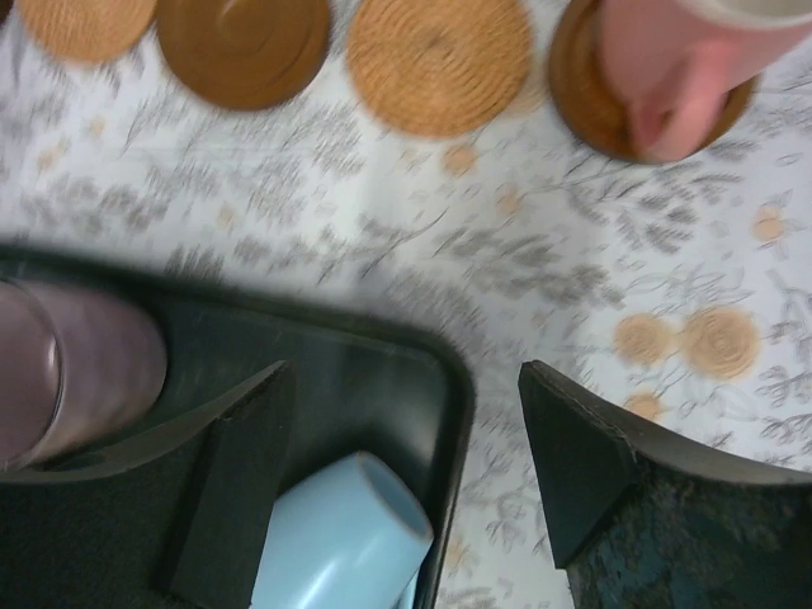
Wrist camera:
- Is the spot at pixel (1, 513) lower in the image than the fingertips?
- Yes
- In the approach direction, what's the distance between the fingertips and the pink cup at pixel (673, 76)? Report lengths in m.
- 0.126 m
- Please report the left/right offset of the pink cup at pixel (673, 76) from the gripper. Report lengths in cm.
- Right 11.0 cm
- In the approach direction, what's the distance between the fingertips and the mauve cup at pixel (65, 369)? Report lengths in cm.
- 3.9 cm
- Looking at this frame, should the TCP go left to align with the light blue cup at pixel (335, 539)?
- Yes
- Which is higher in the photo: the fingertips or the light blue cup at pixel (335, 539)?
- The fingertips
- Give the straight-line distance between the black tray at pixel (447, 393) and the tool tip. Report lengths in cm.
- 13.7 cm
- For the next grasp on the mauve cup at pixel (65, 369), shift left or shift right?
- Left
